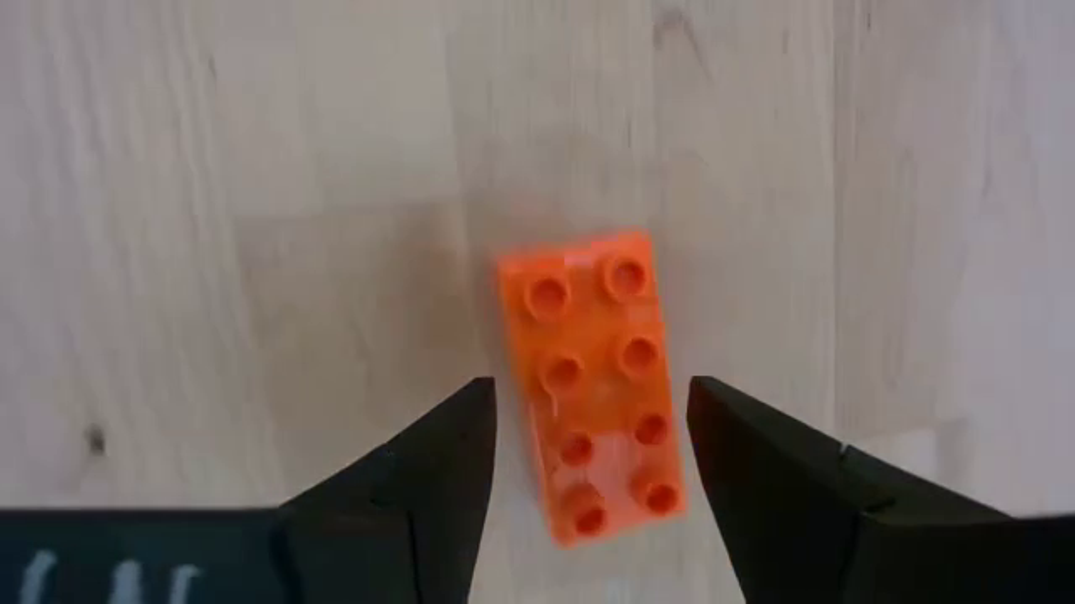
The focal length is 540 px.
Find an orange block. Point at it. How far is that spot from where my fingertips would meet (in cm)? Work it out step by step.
Where the fingertips would meet: pixel (592, 396), depth ≈ 10.9 cm
Orange block: pixel (592, 390), depth ≈ 10.9 cm
Ahead = object depth - fingertip depth = 10.9 - 10.9 = 0.0 cm
Right of the fingertips ≈ 0.0 cm
Down from the fingertips ≈ -0.1 cm
Total distance = sqrt(ahead^2 + right^2 + down^2) = sqrt(0.0^2 + 0.0^2 + (-0.1)^2) = 0.1 cm
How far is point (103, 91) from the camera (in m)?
0.102
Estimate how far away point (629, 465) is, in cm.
11.2
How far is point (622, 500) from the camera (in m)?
0.114
